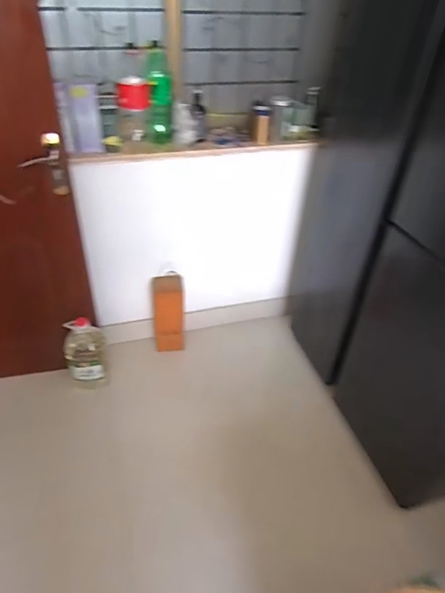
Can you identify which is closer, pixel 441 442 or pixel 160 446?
pixel 441 442

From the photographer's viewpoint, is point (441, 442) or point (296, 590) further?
point (296, 590)

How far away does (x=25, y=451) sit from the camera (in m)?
1.78

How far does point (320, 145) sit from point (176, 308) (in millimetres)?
925

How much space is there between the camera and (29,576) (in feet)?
5.35

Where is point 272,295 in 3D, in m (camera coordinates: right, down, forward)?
(0.243, -0.004, 2.075)

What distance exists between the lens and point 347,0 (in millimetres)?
1724

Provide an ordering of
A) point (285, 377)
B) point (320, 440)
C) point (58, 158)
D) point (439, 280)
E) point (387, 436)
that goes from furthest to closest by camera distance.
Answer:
point (285, 377) > point (320, 440) > point (387, 436) > point (58, 158) > point (439, 280)

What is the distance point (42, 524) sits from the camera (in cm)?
172.9

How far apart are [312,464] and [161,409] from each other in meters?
0.75

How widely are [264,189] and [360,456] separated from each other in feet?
3.77

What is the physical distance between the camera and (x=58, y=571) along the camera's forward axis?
5.533 feet

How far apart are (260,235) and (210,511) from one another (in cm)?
126.4

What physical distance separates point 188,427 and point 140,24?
66.13 inches

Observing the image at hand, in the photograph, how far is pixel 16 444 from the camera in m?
1.77

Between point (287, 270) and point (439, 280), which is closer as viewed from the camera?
point (439, 280)

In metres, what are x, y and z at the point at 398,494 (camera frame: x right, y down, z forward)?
(0.609, 0.685, 1.459)

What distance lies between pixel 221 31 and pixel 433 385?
1.35m

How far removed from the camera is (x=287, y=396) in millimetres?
1965

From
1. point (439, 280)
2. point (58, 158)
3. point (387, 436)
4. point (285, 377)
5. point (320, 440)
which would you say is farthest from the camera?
point (285, 377)

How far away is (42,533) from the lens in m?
1.72

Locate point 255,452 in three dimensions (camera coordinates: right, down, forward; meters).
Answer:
(0.151, 0.722, 1.956)

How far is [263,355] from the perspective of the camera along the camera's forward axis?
81.73 inches
